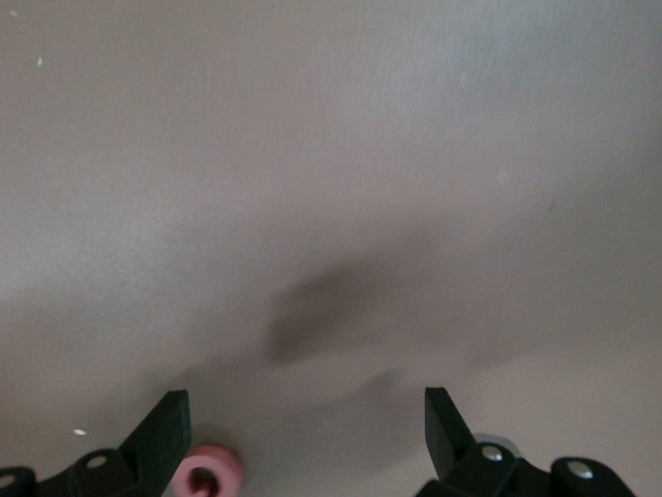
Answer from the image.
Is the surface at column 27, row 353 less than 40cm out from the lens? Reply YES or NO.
YES

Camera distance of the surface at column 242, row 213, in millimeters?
175mm

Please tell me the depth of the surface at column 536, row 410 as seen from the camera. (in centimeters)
18.2cm

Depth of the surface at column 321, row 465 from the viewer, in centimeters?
19.7cm

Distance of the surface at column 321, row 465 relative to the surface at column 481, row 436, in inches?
3.1in

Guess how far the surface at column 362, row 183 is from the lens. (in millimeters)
168mm

